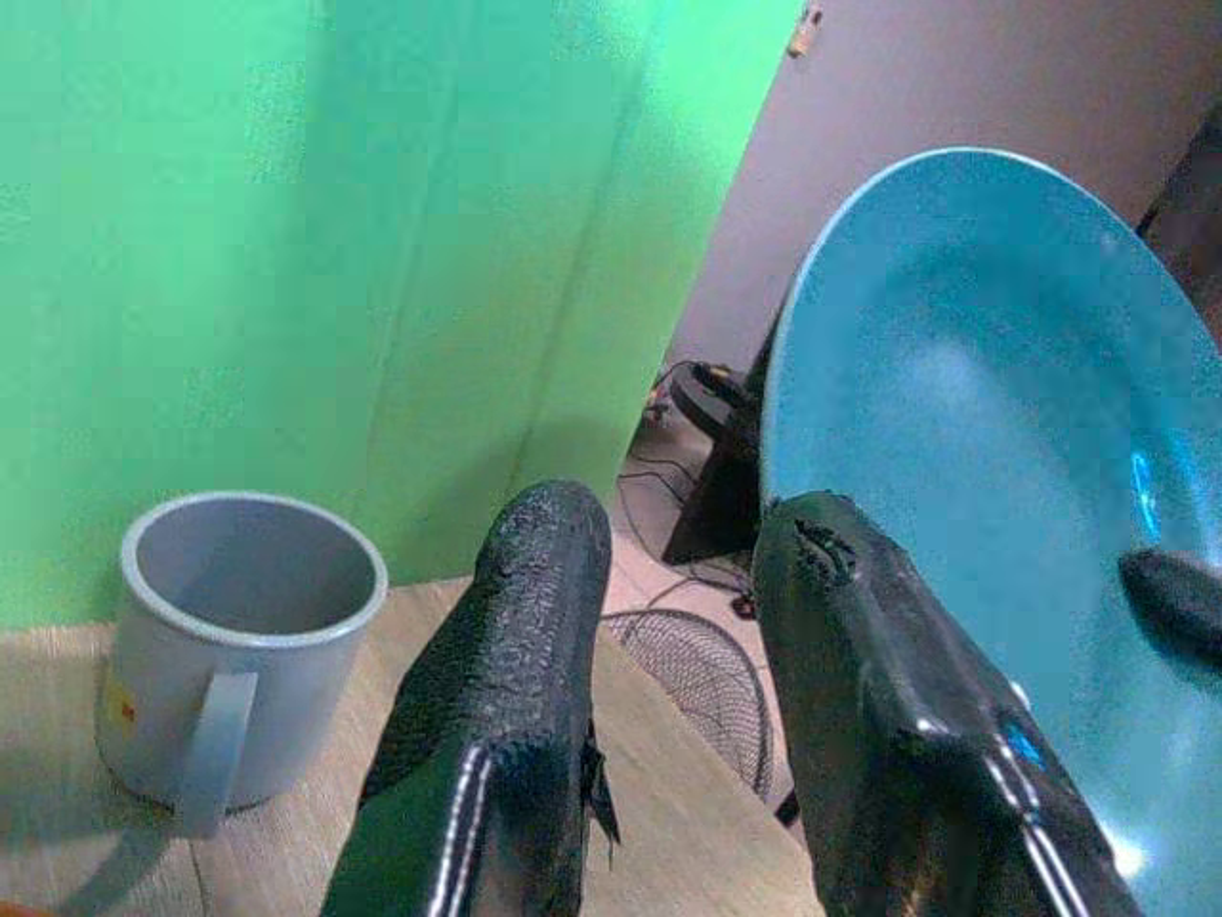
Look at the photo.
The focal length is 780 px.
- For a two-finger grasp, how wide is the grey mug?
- about 8.1 cm
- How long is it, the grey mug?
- about 11.6 cm
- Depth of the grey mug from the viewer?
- about 24.6 cm
